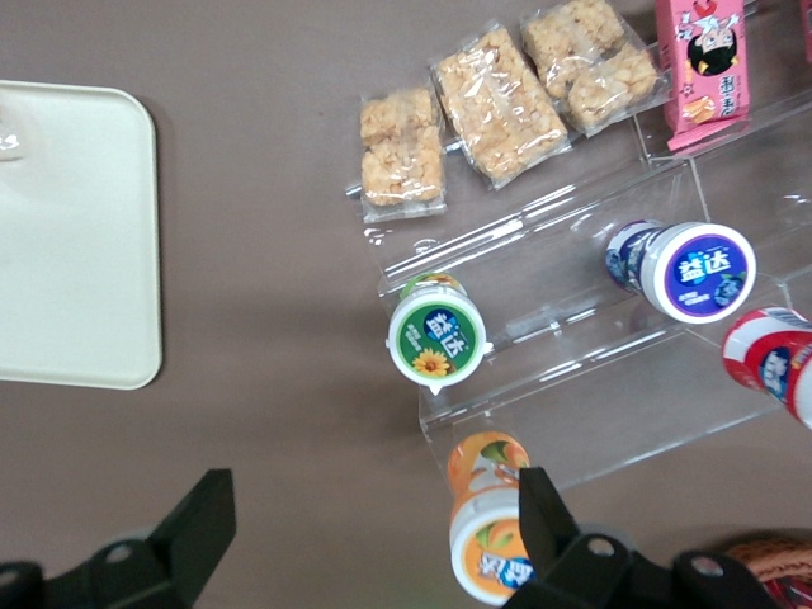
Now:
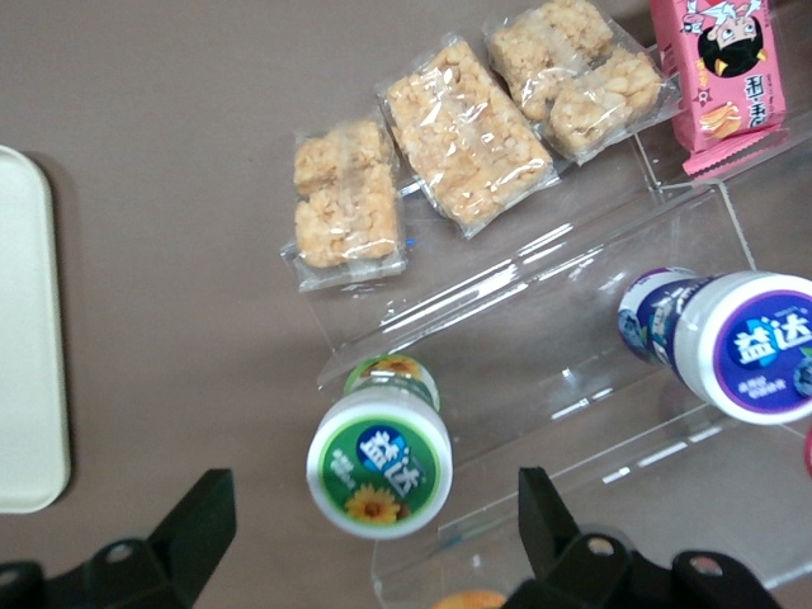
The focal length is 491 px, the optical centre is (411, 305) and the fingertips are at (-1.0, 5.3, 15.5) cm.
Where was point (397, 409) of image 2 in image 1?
[451, 299]
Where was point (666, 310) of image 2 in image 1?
[639, 247]
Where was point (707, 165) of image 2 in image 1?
[686, 144]
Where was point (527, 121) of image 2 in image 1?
[549, 98]
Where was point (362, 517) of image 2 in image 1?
[423, 370]
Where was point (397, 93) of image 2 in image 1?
[447, 67]
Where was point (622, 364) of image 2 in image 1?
[606, 291]
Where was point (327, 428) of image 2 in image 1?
[403, 310]
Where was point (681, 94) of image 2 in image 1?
[671, 86]
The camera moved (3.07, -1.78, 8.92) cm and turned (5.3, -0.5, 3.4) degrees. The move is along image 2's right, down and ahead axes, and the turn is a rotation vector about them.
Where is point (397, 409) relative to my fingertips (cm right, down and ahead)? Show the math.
In image 1: (451, 299)
Lens distortion: small
Corrected for the turn = (451, 299) rotated by (-5.3, 0.5, -3.4) degrees = (456, 342)
Shift in y = 342 - 409 = -67 px
Pixels from centre = 342 - 305 = 37 px
Depth = (focal length * move down - pixels from centre * move ahead) / shift = (491 * (-1.78) - 37 * 8.92) / (-67) = (-873.98 - 330.04) / (-67) = -1204.02 / (-67) = 18.0 cm
Right of the camera = (x - centre x) * depth / focal length = (397 - 411) * 18.0 / 491 = -0.5 cm
Down from the camera = (y - centre y) * depth / focal length = (409 - 305) * 18.0 / 491 = 3.8 cm
Offset = (right, down, depth) - fingertips = (-0.5, 3.8, 18.0) - (-1.0, 5.3, 15.5) = (0.5, -1.5, 2.5) cm
Between the fingers? no
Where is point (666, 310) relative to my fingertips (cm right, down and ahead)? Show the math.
In image 1: (639, 247)
Lens distortion: small
Corrected for the turn = (639, 247) rotated by (-5.3, 0.5, -3.4) degrees = (640, 279)
Shift in y = 279 - 310 = -31 px
Pixels from centre = 279 - 305 = -26 px
Depth = (focal length * move down - pixels from centre * move ahead) / shift = (491 * (-1.78) - (-26) * 8.92) / (-31) = (-873.98 - (-231.92)) / (-31) = -642.06 / (-31) = 20.7 cm
Right of the camera = (x - centre x) * depth / focal length = (666 - 411) * 20.7 / 491 = 10.8 cm
Down from the camera = (y - centre y) * depth / focal length = (310 - 305) * 20.7 / 491 = 0.2 cm
Offset = (right, down, depth) - fingertips = (10.8, 0.2, 20.7) - (-1.0, 5.3, 15.5) = (11.8, -5.1, 5.2) cm
Between the fingers? no
